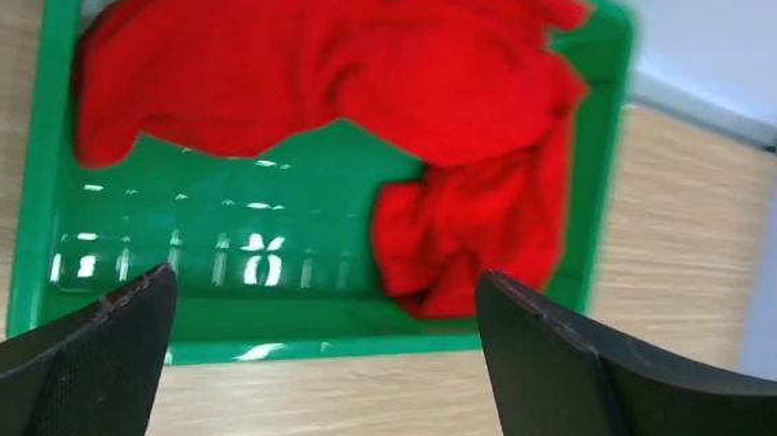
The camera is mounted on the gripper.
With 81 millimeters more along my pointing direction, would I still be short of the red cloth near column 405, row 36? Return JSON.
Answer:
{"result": true}
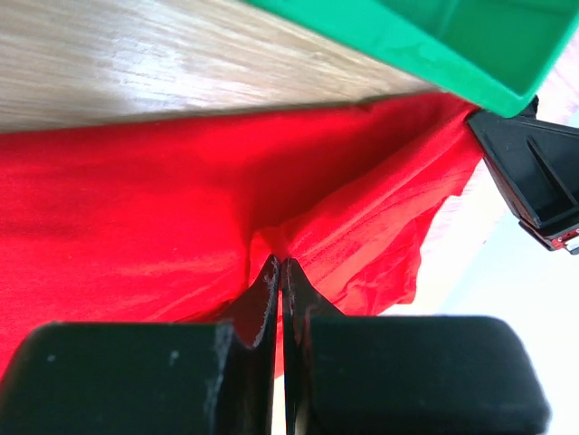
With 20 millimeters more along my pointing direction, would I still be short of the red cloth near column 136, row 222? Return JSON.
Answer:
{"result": false}
